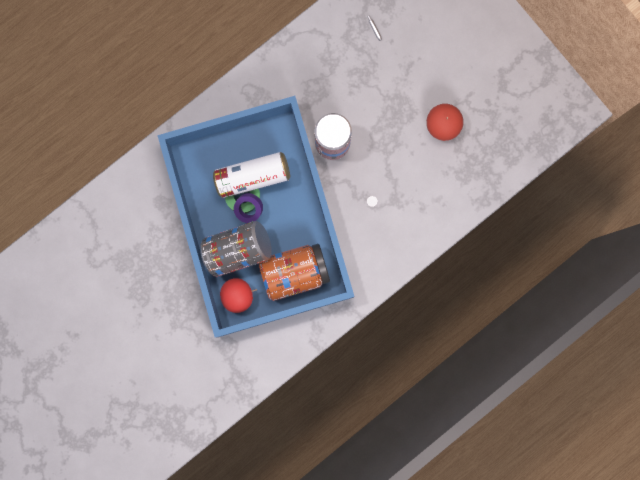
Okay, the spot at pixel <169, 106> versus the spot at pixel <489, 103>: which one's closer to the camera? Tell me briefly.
Going with the spot at pixel <489, 103>.
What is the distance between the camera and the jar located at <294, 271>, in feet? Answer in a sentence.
That's 6.3 ft.
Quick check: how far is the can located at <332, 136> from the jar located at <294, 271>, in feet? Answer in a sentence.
I'd say 0.8 ft.
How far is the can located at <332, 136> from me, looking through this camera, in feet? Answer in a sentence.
The camera is 6.2 ft from the can located at <332, 136>.
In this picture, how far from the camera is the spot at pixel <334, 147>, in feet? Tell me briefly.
6.2 ft or so.
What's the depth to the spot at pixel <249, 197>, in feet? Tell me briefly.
Roughly 6.4 ft.
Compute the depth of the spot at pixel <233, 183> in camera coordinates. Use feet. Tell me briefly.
6.3 ft from the camera.
